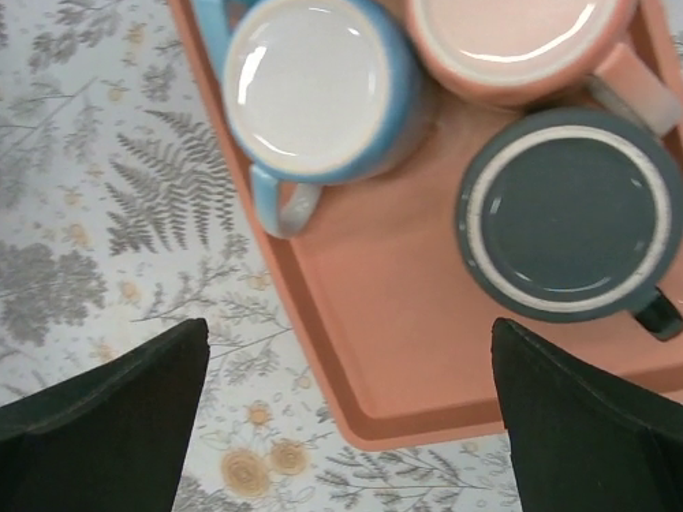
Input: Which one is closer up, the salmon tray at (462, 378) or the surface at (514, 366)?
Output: the surface at (514, 366)
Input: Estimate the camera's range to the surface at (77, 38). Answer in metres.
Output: 0.369 metres
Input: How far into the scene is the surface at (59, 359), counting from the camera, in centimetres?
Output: 44.0 centimetres
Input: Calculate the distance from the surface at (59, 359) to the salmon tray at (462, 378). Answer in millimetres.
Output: 327 millimetres
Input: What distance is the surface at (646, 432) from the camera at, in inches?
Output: 2.8 inches
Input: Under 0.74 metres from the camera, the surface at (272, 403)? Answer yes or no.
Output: yes
